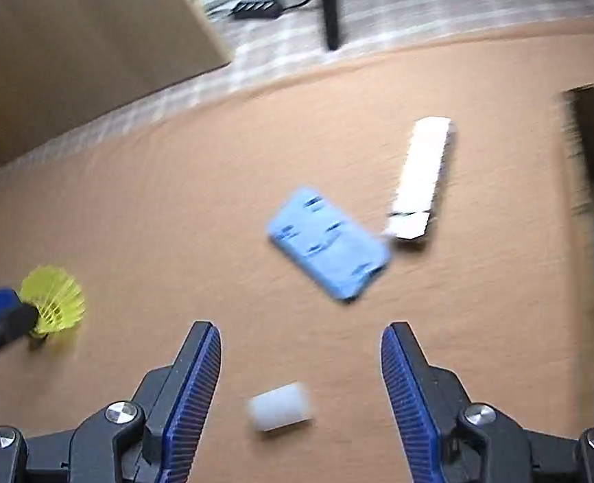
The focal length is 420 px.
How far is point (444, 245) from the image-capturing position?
225 millimetres

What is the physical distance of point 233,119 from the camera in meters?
0.35

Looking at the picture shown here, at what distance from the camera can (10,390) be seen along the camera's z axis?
354 mm

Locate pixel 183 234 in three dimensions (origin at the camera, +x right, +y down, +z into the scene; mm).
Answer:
(-87, -5, 319)

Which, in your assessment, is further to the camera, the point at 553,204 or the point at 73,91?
the point at 73,91

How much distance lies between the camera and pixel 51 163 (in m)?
0.50

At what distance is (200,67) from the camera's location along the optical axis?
15.83 inches

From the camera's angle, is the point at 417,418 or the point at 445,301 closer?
the point at 417,418

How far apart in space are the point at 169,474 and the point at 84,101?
1.685 ft

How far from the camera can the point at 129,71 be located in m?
0.42

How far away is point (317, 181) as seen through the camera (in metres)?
0.28

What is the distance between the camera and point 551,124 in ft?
0.72

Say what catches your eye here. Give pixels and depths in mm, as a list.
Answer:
- tan desk [133,242]: 344 mm

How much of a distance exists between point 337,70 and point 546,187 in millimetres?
186

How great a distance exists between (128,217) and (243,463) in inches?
9.39

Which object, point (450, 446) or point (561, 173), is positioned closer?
point (450, 446)

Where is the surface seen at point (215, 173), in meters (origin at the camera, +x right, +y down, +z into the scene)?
(-0.065, -0.053, 0.331)

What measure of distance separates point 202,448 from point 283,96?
0.27 m
